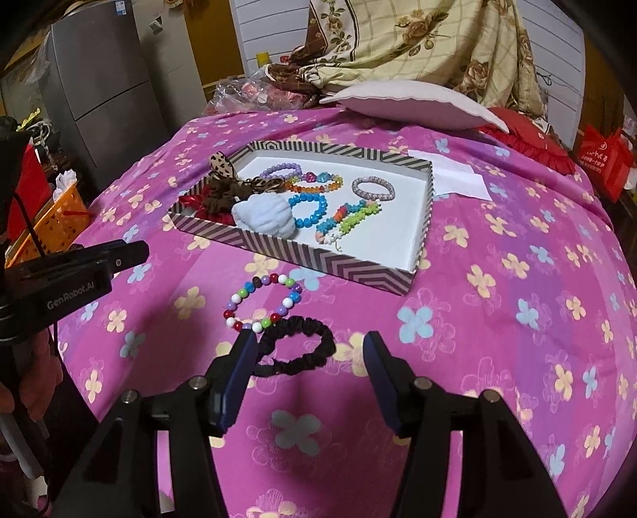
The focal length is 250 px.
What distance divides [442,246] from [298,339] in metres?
0.19

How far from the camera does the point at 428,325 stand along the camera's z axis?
0.20 metres

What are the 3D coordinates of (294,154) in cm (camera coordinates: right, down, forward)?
(-2.4, -21.3, 40.4)

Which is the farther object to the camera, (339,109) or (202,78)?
(202,78)

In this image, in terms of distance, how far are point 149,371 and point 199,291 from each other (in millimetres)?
107

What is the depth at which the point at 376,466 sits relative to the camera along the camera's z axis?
131 mm

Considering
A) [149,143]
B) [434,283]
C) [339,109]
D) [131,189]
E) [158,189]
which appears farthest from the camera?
[149,143]

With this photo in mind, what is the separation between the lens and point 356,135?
456mm

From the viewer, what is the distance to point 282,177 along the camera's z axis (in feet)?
1.14

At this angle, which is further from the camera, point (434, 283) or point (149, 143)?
point (149, 143)

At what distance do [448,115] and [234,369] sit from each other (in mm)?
594

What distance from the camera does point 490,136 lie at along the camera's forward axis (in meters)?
0.44

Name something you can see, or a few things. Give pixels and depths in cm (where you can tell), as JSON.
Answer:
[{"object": "pale blue fluffy scrunchie", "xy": [265, 218], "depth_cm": 25.0}, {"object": "blue bead bracelet", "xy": [309, 210]}]

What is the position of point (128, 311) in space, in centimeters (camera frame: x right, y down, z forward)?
(-22.7, 5.0, 24.6)

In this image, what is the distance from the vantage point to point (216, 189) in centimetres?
30.9

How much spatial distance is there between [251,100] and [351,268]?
91.2 cm

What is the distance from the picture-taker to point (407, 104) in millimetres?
400

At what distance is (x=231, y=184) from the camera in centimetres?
32.4
